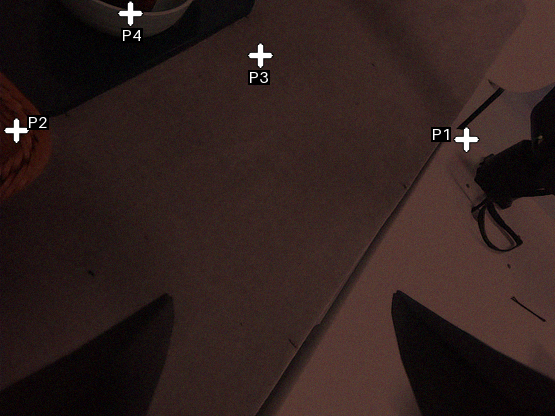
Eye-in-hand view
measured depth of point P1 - 51.8 centimetres
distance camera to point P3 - 40.6 centimetres
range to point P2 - 22.4 centimetres
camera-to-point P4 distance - 28.7 centimetres
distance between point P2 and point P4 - 12.3 centimetres
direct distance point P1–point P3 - 29.3 centimetres
